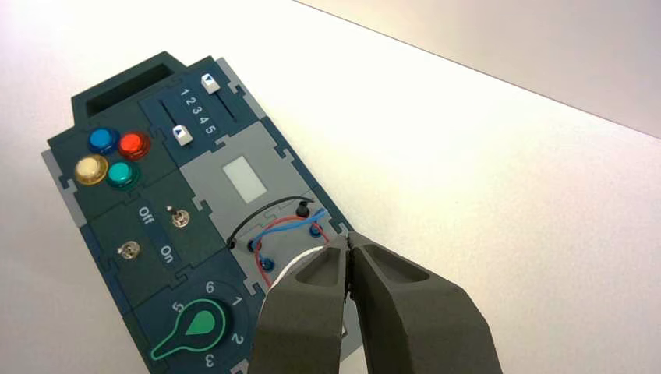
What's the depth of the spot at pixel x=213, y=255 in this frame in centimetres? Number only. 31.7
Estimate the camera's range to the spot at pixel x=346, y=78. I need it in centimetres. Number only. 49.0
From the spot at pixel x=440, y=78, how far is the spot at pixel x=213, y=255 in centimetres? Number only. 39.9
